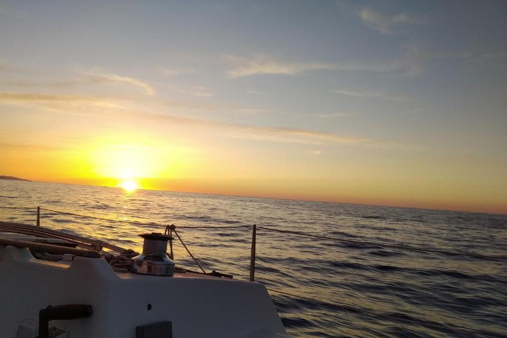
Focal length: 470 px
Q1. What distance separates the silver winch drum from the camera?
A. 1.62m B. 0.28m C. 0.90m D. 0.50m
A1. A

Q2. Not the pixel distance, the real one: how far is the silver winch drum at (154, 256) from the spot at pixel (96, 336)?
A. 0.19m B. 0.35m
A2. B

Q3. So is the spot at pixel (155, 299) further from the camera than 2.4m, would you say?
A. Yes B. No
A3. B

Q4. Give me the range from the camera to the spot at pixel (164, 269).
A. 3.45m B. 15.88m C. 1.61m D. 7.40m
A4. C

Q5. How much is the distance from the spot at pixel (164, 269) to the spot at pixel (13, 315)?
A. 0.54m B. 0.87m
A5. A

